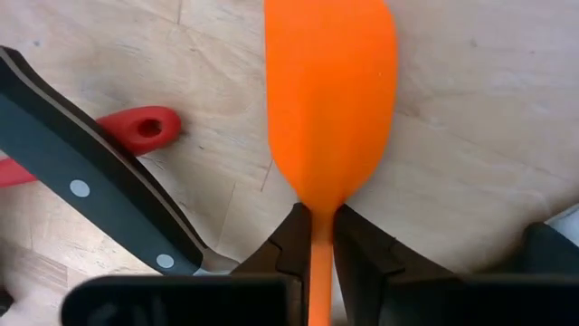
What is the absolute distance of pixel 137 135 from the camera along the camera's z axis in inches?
3.59

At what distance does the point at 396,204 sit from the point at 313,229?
0.03m

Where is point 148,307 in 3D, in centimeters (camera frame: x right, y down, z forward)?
(-1.7, 1.7, 3.5)

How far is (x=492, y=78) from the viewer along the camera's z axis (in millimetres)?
71

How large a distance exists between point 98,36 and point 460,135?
106mm

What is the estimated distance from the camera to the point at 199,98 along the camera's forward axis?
0.284 feet

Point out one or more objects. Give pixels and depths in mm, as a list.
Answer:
- black-handled knife [90,181]: 81 mm
- orange spatula [330,100]: 80 mm

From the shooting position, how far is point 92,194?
8.3 cm

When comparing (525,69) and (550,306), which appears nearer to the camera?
(550,306)

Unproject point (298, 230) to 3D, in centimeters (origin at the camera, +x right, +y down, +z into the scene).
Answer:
(0.2, 1.8, 8.0)

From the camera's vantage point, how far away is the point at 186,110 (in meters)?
0.09

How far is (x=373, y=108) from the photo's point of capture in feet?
0.26

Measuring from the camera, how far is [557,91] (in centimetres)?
6.9

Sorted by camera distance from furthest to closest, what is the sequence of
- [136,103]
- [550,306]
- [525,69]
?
[136,103] → [525,69] → [550,306]

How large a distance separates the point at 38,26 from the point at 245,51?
0.07 m

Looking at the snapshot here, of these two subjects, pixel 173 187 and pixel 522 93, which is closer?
pixel 522 93

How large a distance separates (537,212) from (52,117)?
0.13 metres

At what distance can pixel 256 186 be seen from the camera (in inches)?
3.70
